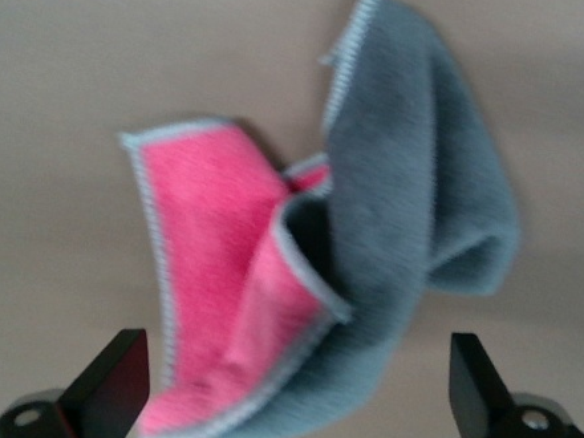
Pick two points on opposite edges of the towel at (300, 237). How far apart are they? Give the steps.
Actual size ≈ 16.1 cm
Edge pixels: (164, 319), (485, 127)
Size in the image = sqrt((485 - 164)^2 + (319 - 127)^2) = 374 px
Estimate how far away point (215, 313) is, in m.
0.221
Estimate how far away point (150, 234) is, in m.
0.247
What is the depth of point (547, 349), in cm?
24.5
